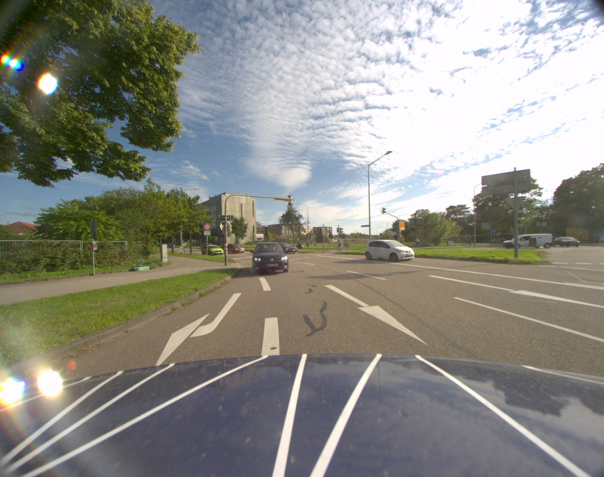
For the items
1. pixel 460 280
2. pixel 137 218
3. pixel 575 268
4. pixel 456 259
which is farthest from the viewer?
pixel 137 218

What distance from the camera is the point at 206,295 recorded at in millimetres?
7301

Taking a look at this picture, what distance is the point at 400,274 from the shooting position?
1020 centimetres

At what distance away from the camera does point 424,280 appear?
849 cm

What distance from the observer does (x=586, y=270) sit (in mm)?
8992

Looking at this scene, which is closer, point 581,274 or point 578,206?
point 581,274

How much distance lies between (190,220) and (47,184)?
81.8 ft

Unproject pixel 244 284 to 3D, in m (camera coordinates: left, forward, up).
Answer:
(2.36, 9.20, -1.95)

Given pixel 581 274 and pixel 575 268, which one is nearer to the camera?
pixel 581 274

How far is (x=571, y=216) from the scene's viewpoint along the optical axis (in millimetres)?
46309

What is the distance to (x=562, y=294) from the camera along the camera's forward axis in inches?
229

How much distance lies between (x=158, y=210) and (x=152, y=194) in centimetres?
201

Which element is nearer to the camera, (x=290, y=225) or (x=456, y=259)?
(x=456, y=259)

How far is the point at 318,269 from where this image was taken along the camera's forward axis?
524 inches

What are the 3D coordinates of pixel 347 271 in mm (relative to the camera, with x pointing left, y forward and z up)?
(-2532, 11973, -1794)

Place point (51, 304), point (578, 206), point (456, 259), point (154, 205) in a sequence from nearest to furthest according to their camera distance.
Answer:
point (51, 304) < point (456, 259) < point (154, 205) < point (578, 206)

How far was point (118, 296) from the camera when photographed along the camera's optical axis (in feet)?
24.1

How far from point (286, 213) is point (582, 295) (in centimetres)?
5085

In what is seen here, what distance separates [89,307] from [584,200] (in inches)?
2829

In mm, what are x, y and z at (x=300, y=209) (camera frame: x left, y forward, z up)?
(348, 51879, 6689)

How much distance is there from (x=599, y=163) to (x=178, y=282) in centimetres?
7508

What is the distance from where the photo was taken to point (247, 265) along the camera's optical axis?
17049 mm

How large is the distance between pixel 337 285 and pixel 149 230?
936 inches
